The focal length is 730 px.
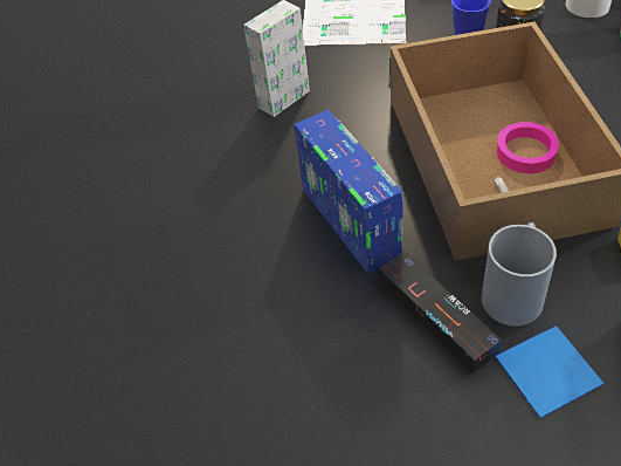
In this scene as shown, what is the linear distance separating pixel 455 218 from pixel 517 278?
0.480ft

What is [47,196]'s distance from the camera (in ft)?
4.083

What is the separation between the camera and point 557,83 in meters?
1.185

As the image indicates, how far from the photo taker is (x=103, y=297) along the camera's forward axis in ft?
3.599

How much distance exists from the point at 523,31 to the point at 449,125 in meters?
0.208

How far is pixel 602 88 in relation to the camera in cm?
130.0

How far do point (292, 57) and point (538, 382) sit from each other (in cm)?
68.6

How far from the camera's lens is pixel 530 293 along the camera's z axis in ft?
3.088

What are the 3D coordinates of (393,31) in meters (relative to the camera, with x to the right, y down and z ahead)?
(0.168, -0.408, 1.466)

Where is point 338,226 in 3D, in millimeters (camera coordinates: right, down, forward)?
(43, -10, 1111)

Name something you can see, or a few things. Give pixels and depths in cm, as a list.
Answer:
- cup [469, 18]: 135.8 cm
- tile [549, 371]: 94.6 cm
- box [440, 312]: 98.4 cm

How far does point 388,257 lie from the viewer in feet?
3.531

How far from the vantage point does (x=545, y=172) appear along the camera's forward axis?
117.4 centimetres

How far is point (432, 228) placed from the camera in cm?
112.4
